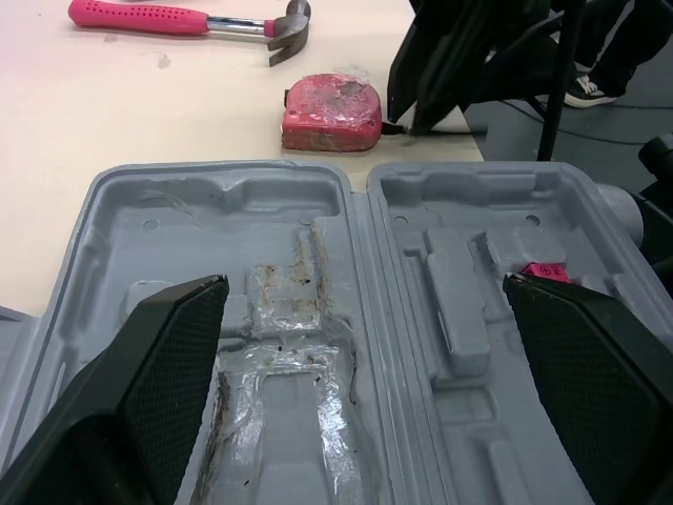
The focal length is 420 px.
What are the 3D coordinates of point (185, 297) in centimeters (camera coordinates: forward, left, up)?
(7.9, 2.9, -0.8)

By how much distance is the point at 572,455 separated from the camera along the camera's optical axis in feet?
0.246

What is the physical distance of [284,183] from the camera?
206mm

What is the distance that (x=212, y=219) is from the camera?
0.682ft

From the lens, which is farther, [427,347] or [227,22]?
[227,22]

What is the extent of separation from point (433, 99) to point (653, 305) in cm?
14.6

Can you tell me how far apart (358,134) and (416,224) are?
0.069 meters

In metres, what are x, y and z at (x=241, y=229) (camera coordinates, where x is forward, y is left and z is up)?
(0.205, 0.047, 0.012)

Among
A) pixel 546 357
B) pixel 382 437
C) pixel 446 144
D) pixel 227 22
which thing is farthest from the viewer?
pixel 227 22

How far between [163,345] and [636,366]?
73 mm

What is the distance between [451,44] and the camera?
0.700 ft

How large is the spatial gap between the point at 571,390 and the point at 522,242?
0.430 ft

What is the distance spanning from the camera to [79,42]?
323 millimetres

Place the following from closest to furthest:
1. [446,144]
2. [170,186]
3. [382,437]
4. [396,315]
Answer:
[382,437]
[396,315]
[170,186]
[446,144]

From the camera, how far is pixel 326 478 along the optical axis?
14.1 cm

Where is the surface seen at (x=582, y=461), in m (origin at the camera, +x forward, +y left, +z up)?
(0.072, -0.044, -0.037)

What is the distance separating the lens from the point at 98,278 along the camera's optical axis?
0.584 feet

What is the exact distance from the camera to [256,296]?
7.11 inches

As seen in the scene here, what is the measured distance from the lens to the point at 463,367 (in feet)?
0.516

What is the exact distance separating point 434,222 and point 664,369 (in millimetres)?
153

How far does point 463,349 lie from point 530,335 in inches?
2.69

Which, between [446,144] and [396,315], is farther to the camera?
[446,144]

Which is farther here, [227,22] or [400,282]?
[227,22]
